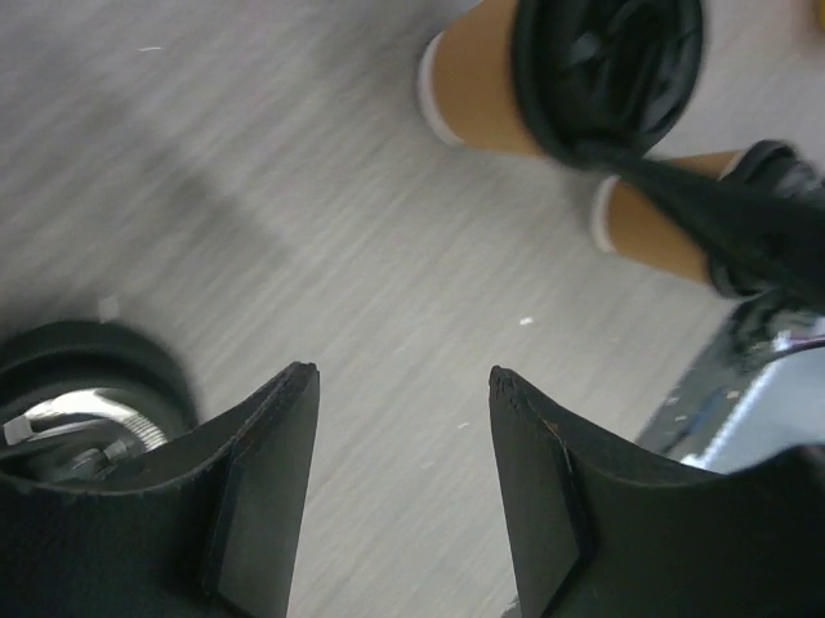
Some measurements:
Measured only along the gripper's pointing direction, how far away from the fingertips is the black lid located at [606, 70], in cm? 9.9 cm more.
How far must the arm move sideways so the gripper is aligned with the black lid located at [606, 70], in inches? My estimate is 2.9 in to the right.
